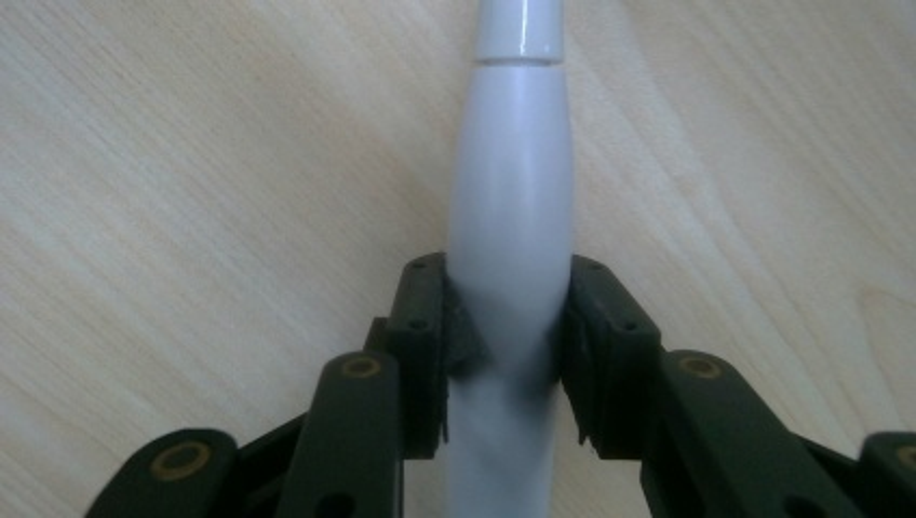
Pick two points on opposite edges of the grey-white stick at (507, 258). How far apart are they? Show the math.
Real size ≈ 2.3 cm
Edge pixels: (447, 257), (571, 261)
Apparent size = √((571 - 447)² + (261 - 257)²) = 124 px
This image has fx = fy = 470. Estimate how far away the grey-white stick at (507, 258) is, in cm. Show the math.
Distance = focal length × real size / apparent size = 470 × 2.3 / 124 = 8.7 cm
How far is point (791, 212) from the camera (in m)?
0.12
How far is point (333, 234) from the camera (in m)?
0.12
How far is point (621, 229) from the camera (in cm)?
12.3
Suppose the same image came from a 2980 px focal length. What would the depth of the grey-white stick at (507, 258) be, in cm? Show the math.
Distance = focal length × real size / apparent size = 2980 × 2.3 / 124 = 55.3 cm
